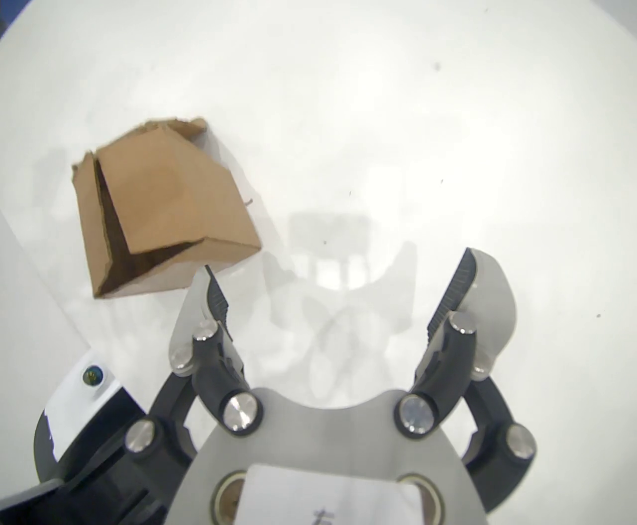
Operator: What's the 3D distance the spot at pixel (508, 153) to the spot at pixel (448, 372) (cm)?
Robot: 21.1 cm
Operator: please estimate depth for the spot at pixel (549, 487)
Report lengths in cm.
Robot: 17.6 cm
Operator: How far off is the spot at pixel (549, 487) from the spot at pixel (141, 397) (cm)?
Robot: 36.4 cm
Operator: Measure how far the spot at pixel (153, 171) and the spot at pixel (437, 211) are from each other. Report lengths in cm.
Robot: 20.1 cm
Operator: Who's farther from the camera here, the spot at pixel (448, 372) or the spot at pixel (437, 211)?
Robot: the spot at pixel (437, 211)
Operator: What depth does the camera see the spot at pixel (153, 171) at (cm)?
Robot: 12.9 cm
